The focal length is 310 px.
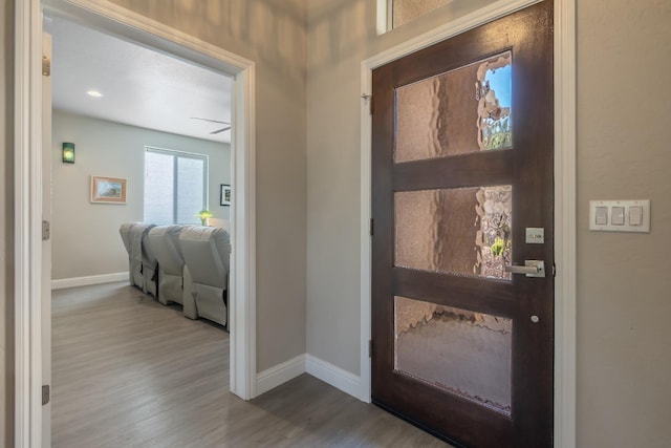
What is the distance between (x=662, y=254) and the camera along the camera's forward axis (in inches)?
44.4

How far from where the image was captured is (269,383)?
2160 millimetres

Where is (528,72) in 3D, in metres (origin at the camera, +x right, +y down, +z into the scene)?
(0.85, -0.66, 1.38)

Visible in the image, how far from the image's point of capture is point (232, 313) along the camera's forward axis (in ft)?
6.81

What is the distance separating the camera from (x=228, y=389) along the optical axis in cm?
215

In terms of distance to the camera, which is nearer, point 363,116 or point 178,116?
point 363,116

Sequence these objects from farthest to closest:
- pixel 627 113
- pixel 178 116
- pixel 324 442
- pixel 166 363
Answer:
pixel 178 116 > pixel 166 363 > pixel 324 442 > pixel 627 113

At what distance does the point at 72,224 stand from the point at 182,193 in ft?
6.24

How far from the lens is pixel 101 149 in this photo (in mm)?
5352

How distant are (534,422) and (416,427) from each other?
628mm

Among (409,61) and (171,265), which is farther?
(171,265)

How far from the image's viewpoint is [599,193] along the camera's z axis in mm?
1242

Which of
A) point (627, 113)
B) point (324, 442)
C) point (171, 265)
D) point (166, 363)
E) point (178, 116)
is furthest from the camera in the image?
point (178, 116)

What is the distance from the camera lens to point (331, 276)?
2.24 m

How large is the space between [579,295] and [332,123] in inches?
66.8

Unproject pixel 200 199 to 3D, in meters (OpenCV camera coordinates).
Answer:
(-2.93, -0.52, 6.83)

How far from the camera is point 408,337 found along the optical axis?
1.86 metres

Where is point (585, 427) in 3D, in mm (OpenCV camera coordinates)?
(1012, 823, 1273)

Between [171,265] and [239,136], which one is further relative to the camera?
[171,265]

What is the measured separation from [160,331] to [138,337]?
0.20 metres

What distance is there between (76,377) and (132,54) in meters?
2.94

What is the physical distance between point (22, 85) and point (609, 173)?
7.81 ft

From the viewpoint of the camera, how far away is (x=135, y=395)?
2074mm
